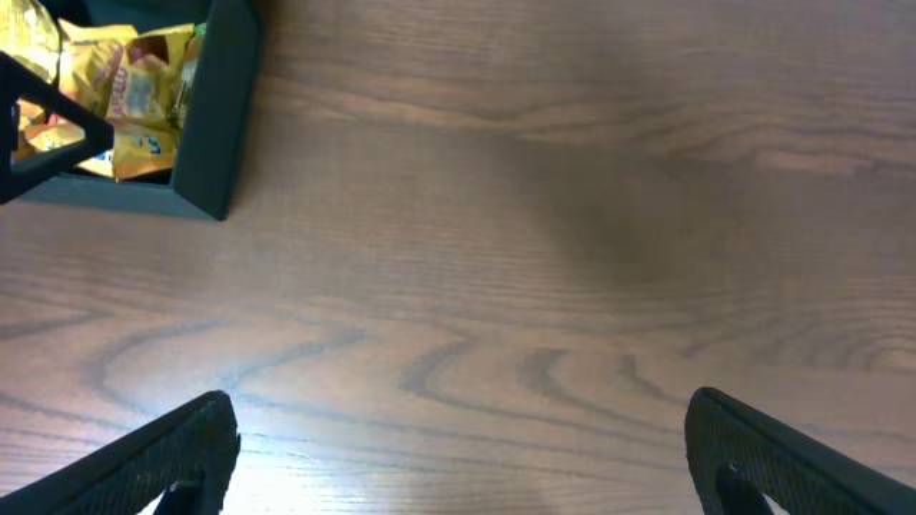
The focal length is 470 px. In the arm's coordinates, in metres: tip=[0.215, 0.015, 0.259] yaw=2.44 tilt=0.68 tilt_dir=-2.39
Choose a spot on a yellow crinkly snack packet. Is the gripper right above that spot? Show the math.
Yellow crinkly snack packet: pixel (145, 85)
Spot straight below the gripper: (421, 386)
Error right in the image ≈ -0.215 m
Error up in the image ≈ 0.220 m
Image right, in the arm's axes = (cos(yaw), sin(yaw)) = (cos(2.44), sin(2.44)) = (-0.764, 0.645)
Image up, in the arm's axes = (-sin(yaw), cos(yaw)) = (-0.645, -0.764)
Move = error right · image right + error up · image up = -0.215 · (-0.764, 0.645) + 0.220 · (-0.645, -0.764) = (0.022, -0.307) m
Goal = tip + move = (0.215, 0.015) + (0.022, -0.307) = (0.237, -0.292) m
Length of the move = √(0.022² + (-0.307)²) = 0.308 m
Lined up (within 0.02 m)? 0.308 ≥ 0.02, so no
